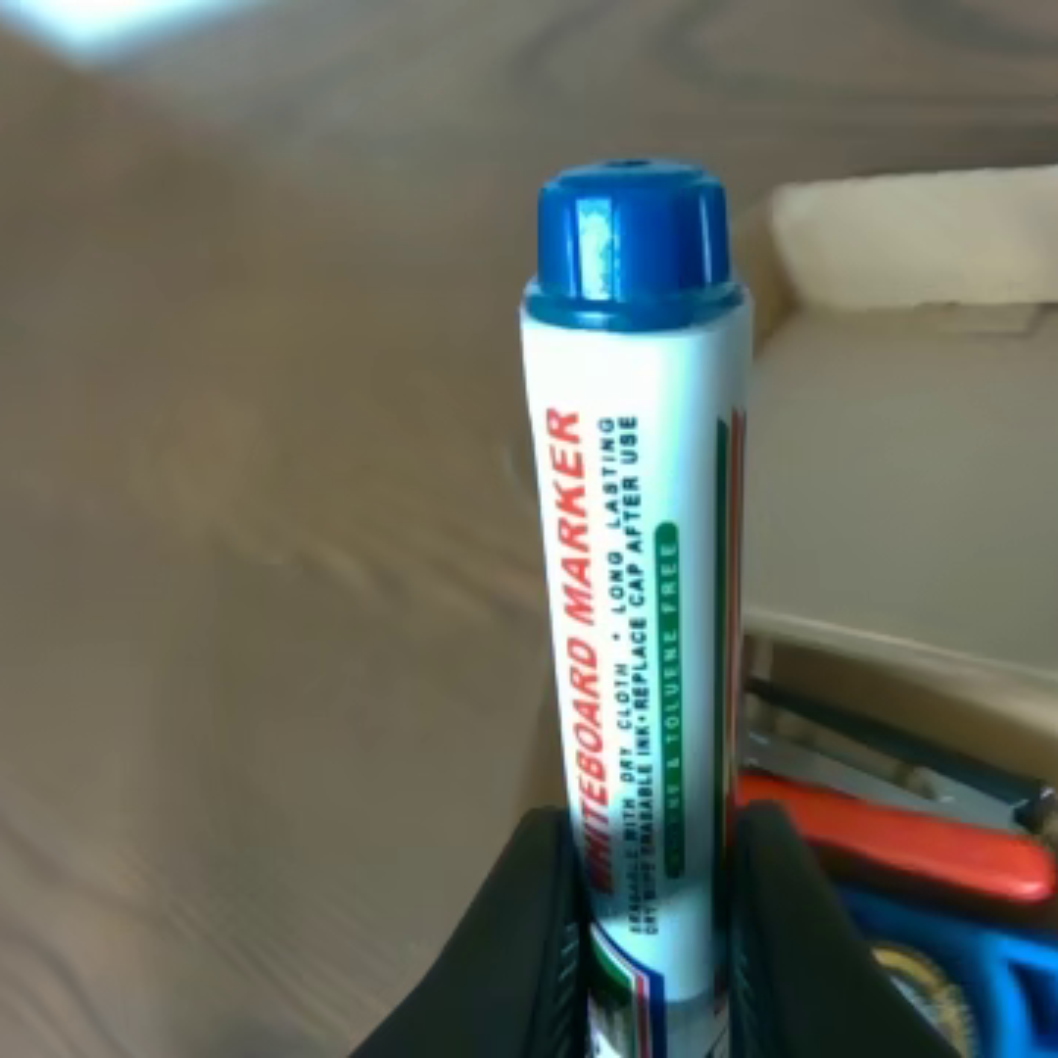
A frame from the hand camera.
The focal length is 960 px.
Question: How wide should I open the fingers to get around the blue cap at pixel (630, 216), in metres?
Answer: I'd say 0.012 m.

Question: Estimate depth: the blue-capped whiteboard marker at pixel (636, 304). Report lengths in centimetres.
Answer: It's 6.0 cm away.

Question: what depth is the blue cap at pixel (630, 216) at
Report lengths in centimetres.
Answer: Estimated at 5.8 cm.

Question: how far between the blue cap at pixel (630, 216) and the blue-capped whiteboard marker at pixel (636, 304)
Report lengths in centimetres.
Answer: Best guess: 0.5 cm.

